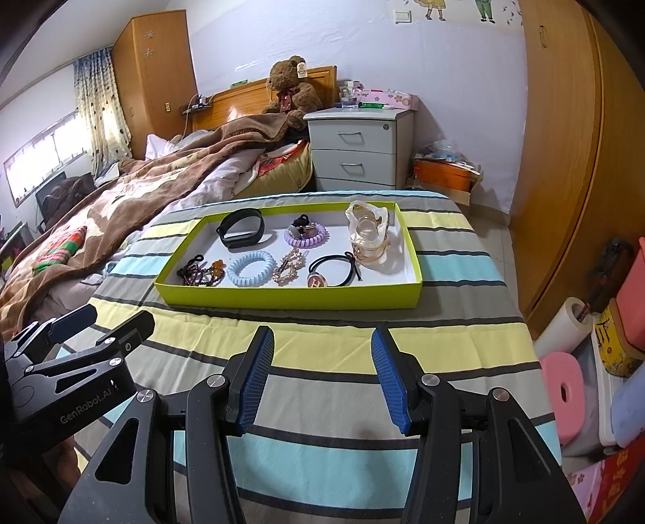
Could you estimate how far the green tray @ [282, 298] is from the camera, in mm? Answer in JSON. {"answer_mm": 218}
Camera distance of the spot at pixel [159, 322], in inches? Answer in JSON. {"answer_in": 9.1}
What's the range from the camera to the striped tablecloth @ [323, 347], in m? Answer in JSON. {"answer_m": 0.198}
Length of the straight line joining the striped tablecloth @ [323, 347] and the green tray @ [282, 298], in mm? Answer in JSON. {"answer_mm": 56}
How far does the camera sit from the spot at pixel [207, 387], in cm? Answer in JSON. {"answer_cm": 7.1}
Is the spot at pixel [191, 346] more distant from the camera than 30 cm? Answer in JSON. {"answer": false}
